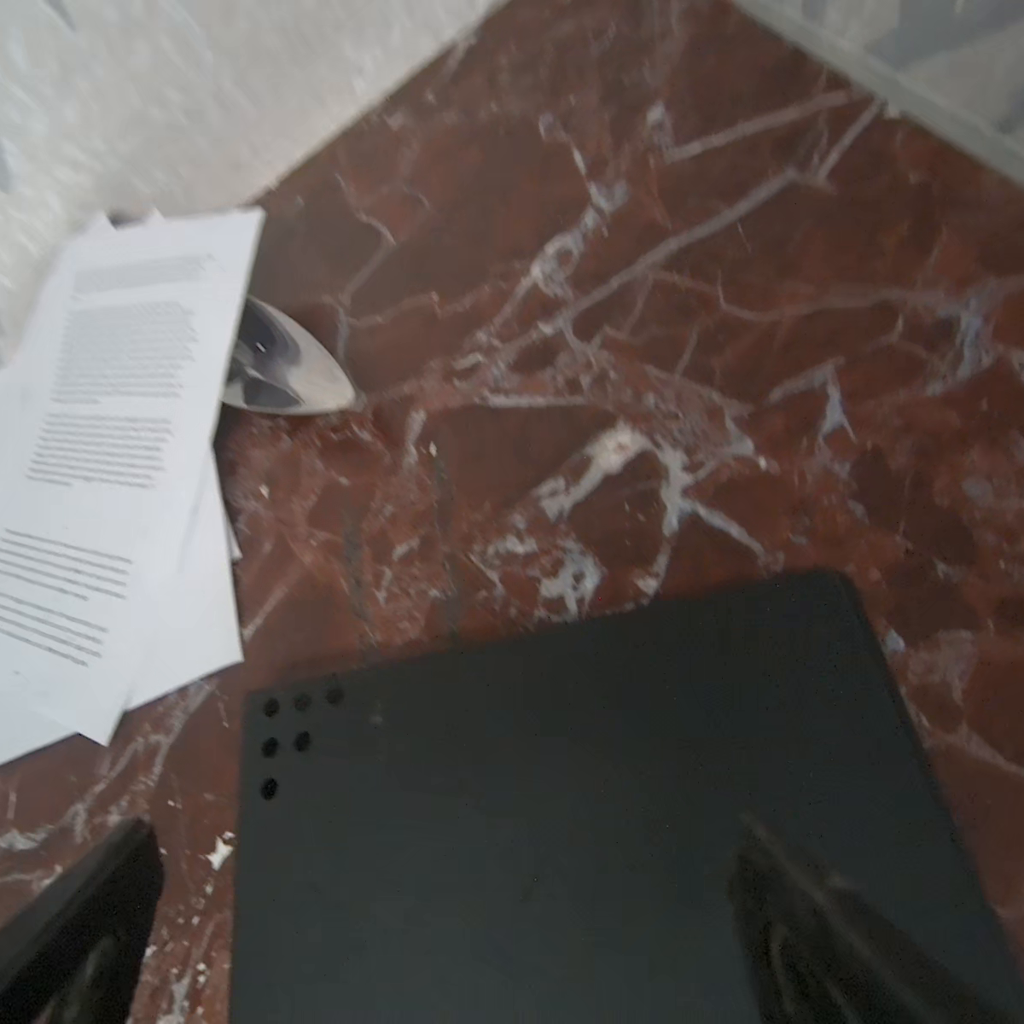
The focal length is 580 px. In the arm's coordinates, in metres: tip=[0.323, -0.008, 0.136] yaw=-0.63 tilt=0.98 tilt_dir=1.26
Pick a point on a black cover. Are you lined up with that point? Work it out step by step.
Black cover: at (570, 710)
Going straight down, the gripper lands at: (587, 827)
Gap right in the picture ≈ -0.002 m
Gap up in the picture ≈ 0.036 m
Picture right, in the arm's axes = (cos(yaw), sin(yaw)) = (cos(-0.63), sin(-0.63)) = (0.808, -0.589)
Picture up, in the arm's axes = (-sin(yaw), cos(yaw)) = (0.589, 0.808)
Move = gap right · picture right + gap up · picture up = -0.002 · (0.808, -0.589) + 0.036 · (0.589, 0.808) = (0.020, 0.030) m
Goal = tip + move = (0.323, -0.008) + (0.020, 0.030) = (0.343, 0.022) m
Distance to move = √(0.020² + 0.030²) = 0.036 m
Lined up (within 0.02 m)? 0.036 ≥ 0.02, so no
